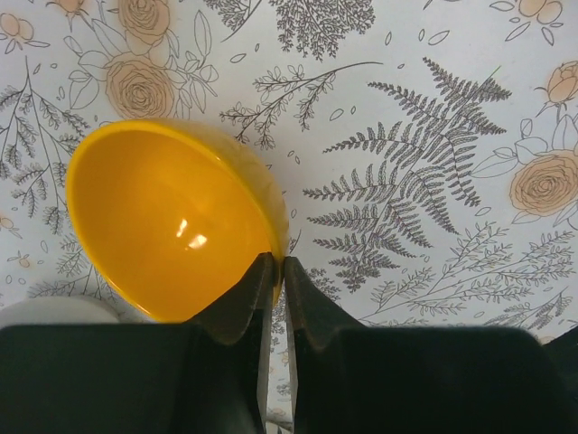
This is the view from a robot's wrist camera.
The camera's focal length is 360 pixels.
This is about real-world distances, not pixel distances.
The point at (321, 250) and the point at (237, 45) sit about 13.5 centimeters from each other.
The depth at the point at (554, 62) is 16.9 centimeters.
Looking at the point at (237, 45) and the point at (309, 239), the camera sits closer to the point at (237, 45).
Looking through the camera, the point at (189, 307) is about 17.7 centimeters away.
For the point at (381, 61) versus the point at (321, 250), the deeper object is the point at (321, 250).
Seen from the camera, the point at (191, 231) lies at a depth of 18.4 centimeters.
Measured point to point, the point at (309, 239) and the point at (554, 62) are 15.9 centimeters apart.
